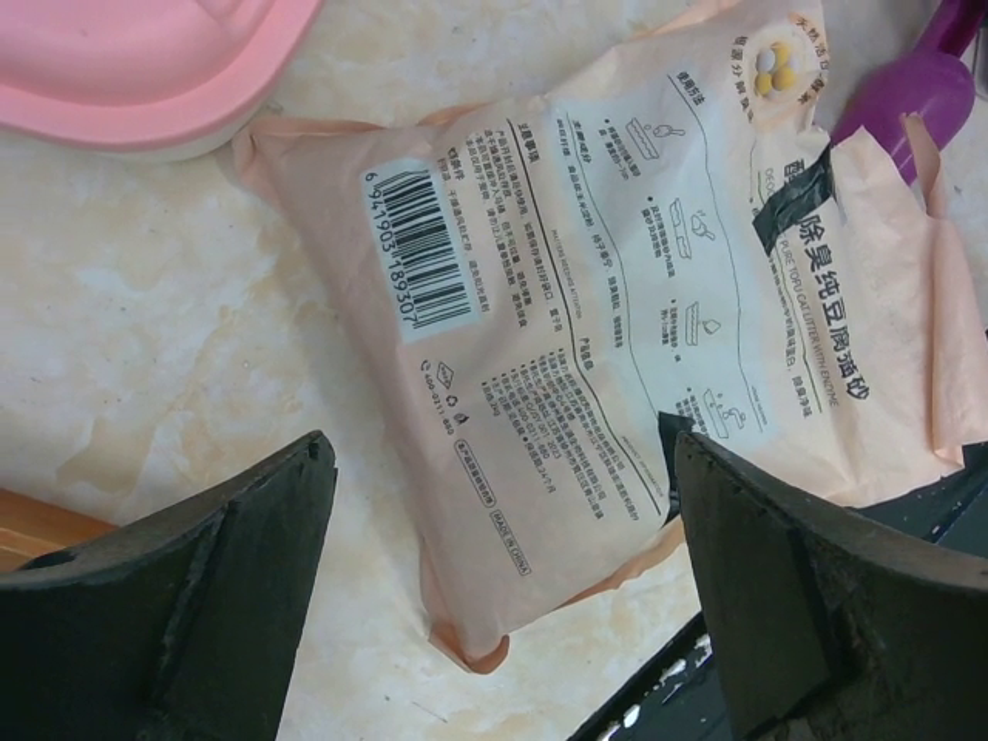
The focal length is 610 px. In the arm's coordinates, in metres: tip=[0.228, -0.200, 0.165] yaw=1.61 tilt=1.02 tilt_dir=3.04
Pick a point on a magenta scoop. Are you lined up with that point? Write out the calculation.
Magenta scoop: at (928, 84)
Spot straight below the gripper: (455, 449)
Offset right in the picture: about 0.264 m
Offset up in the picture: about 0.203 m
Picture right, in the arm's axes = (cos(yaw), sin(yaw)) = (cos(1.61), sin(1.61)) = (-0.039, 0.999)
Picture up, in the arm's axes = (-sin(yaw), cos(yaw)) = (-0.999, -0.039)
Move = offset right * picture right + offset up * picture up = 0.264 * (-0.039, 0.999) + 0.203 * (-0.999, -0.039) = (-0.213, 0.256) m
Goal = tip + move = (0.228, -0.200) + (-0.213, 0.256) = (0.015, 0.056) m
Distance to move = sqrt((-0.213)^2 + 0.256^2) = 0.333 m
Lined up (within 0.02 m)? 0.333 >= 0.02, so no
